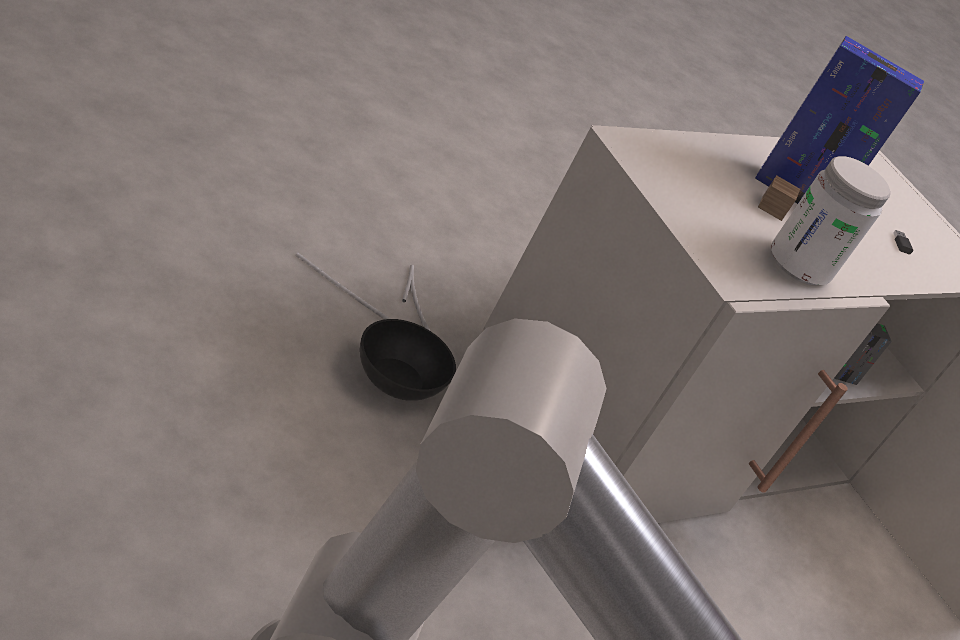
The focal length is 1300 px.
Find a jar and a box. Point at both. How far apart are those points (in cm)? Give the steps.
Jar: pixel (830, 221), depth ≈ 123.7 cm
Box: pixel (842, 116), depth ≈ 134.4 cm
Difference in the image plane ≈ 12.4 cm
Depth difference = 134.4 − 123.7 = 10.7 cm
Distance = √(difference in the image plane² + depth difference²) = √(12.4² + 10.7²) = 16.4 cm
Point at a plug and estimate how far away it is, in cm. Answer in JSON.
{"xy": [903, 242], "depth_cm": 142.2}
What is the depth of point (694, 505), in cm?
146.6
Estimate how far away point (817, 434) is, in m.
1.691
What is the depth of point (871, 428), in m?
1.619
